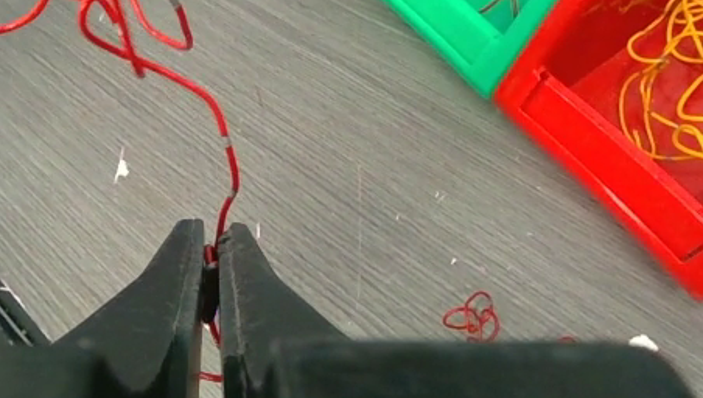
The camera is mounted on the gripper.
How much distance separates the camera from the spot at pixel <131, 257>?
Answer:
370 mm
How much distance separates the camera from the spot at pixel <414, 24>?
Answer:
352 mm
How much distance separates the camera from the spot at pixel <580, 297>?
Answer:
324 mm
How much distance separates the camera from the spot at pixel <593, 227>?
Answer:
334 mm
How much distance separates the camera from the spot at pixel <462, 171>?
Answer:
354 mm
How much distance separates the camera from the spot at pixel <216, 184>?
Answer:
376 mm
